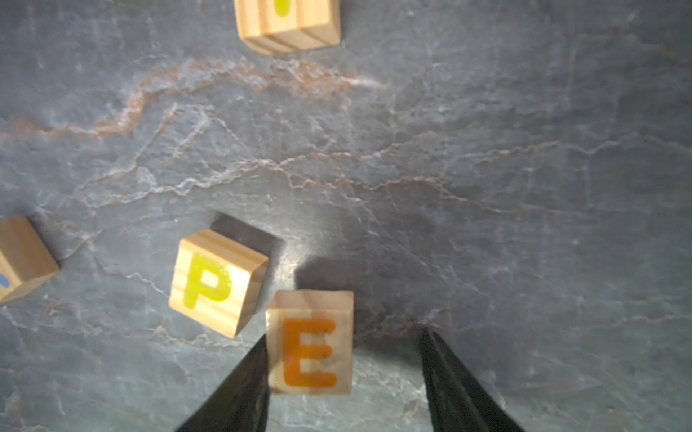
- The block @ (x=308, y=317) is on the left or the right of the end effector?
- Left.
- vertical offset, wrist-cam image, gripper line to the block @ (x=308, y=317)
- 2.3cm up.
